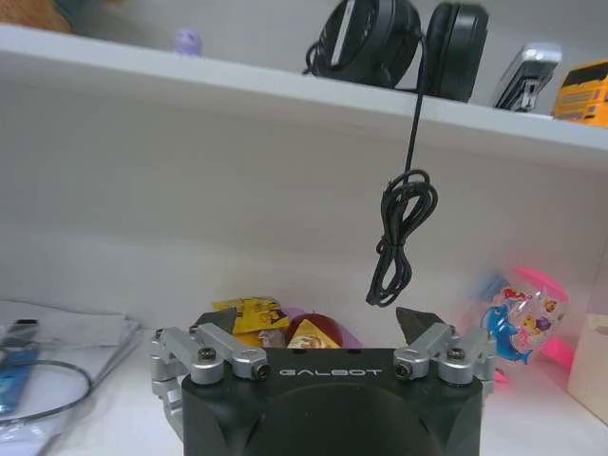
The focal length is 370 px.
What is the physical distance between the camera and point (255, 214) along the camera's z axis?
54.2cm

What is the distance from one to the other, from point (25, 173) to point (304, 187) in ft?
1.259

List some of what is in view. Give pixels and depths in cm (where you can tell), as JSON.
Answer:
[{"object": "snack packets", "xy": [256, 315], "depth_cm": 46.9}, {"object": "headphone cable", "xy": [399, 237]}]

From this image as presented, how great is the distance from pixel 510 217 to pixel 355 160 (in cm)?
26.4

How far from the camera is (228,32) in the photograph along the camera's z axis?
1.621 ft

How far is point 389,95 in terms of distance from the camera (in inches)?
11.56

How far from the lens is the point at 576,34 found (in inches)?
21.29

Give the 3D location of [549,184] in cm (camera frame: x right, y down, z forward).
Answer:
(38.8, -7.2, 57.3)

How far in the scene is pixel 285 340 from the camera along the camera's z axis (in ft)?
1.553

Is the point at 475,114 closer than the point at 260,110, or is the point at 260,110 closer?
the point at 475,114

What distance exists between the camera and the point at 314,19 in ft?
1.643

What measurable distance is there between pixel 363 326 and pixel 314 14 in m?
0.462

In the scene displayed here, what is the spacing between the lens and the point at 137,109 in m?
0.498

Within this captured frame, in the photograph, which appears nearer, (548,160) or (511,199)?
(548,160)

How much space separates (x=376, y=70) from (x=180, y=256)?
377 millimetres

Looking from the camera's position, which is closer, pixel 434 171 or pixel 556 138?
pixel 556 138

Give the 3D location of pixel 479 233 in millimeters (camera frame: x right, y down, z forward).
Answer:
(281, 3, 579)

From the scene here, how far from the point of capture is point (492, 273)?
23.46 inches
